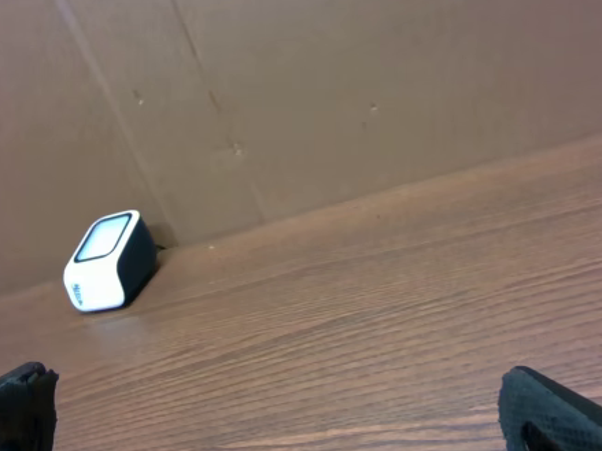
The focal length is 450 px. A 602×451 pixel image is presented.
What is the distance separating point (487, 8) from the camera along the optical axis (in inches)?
20.08

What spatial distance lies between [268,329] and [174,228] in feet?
1.064

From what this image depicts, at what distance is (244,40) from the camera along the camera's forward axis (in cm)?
55.0

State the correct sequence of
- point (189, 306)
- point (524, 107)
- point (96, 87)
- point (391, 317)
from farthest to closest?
point (96, 87), point (524, 107), point (189, 306), point (391, 317)

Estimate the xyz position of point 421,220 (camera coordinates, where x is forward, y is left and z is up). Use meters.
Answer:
(0.518, -0.139, 0.006)

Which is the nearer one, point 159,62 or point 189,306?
point 189,306

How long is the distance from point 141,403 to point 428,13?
51.5cm

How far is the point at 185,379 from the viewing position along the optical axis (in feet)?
1.326

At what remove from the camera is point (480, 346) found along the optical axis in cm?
32.9

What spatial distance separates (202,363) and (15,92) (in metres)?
0.487

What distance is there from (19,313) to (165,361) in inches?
14.90

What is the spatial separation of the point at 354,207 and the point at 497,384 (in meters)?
0.343

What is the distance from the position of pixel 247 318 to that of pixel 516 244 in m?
0.271

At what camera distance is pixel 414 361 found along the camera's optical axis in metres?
0.336

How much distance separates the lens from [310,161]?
2.022 ft

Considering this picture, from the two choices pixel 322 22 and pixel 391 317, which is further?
pixel 322 22

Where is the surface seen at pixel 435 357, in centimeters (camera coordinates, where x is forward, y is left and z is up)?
(33.3, -10.0, -9.8)

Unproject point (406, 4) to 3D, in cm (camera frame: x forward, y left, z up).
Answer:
(51.6, -12.2, 25.6)

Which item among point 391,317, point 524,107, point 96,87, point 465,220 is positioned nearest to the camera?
point 391,317

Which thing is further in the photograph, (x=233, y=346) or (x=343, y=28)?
(x=343, y=28)

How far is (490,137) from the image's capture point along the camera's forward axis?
57.9cm

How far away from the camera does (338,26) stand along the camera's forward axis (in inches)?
20.98

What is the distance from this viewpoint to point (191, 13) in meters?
0.540
